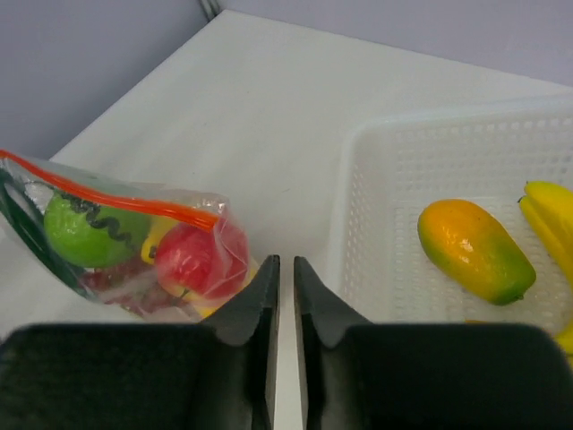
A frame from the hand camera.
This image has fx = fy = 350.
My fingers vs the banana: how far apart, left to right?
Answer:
Right by 22.7 cm
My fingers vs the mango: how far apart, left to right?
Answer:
Right by 15.8 cm
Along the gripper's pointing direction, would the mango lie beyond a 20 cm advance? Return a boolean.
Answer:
False
